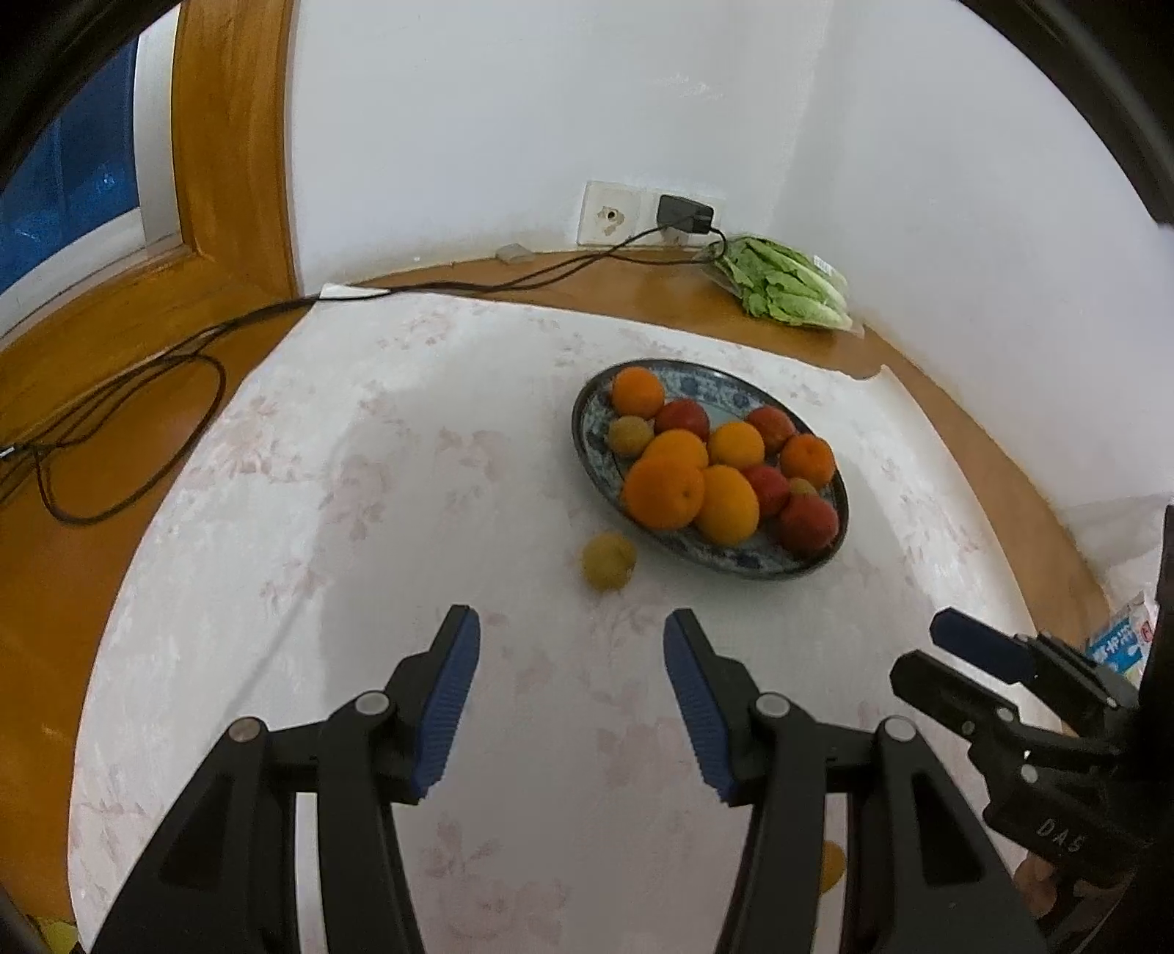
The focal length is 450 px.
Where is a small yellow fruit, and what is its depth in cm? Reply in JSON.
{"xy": [609, 555], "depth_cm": 18.6}
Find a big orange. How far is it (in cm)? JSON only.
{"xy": [662, 492], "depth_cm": 18.7}
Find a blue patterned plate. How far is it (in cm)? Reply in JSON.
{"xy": [727, 398], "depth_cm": 30.2}
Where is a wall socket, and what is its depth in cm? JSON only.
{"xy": [617, 210], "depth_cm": 48.2}
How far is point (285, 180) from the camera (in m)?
0.251
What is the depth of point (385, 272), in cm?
39.0
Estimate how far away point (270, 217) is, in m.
0.263
